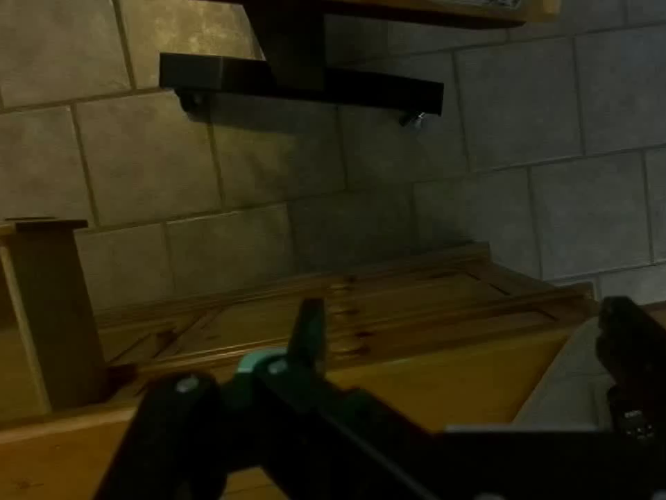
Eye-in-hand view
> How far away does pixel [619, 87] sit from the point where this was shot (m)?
Looking through the camera, pixel [619, 87] is about 1.25 metres away.
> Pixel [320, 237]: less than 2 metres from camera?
yes
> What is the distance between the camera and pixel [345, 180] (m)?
From where the picture was taken, pixel [345, 180] is about 1.28 metres away.
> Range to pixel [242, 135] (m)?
The camera is separated from pixel [242, 135] by 1.27 metres.
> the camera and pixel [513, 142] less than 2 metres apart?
yes
